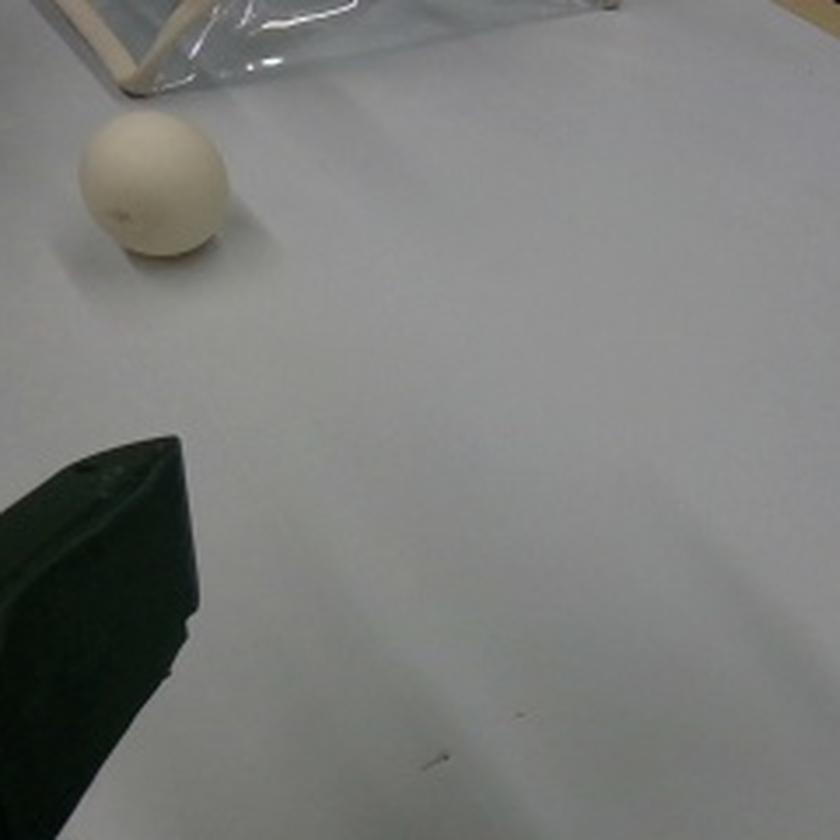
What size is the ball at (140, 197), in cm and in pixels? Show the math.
Physical size ≈ 3.9 cm
Edges: (106, 232), (205, 133)
Size in pixels = √((205 - 106)² + (232 - 133)²) = 140 px
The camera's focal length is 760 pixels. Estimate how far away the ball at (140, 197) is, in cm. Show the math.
Distance = focal length × physical size / size in pixels = 760 × 3.9 / 140 = 21.2 cm
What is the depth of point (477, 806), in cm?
14.4
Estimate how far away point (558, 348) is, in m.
0.22
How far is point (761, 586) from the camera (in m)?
0.18
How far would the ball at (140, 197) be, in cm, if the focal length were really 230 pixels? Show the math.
Distance = focal length × physical size / size in pixels = 230 × 3.9 / 140 = 6.4 cm
